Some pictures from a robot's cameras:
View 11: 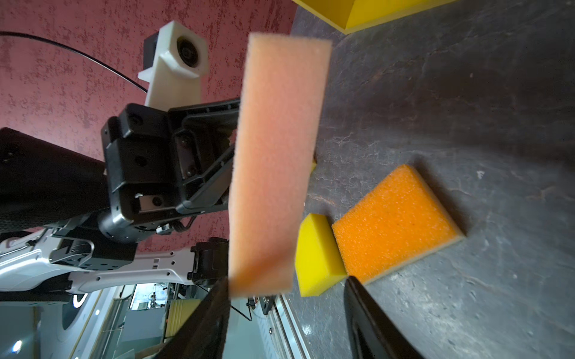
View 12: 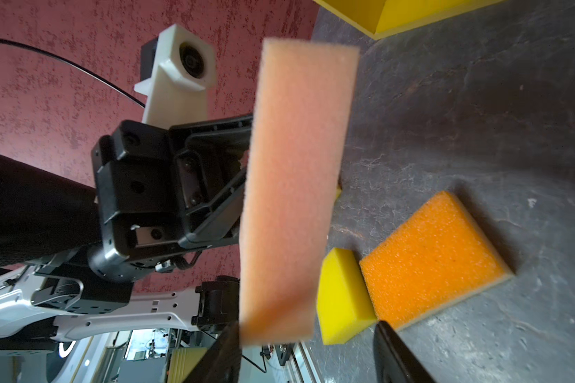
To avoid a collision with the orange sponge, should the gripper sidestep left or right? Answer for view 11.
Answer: left
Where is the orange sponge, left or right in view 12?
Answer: right
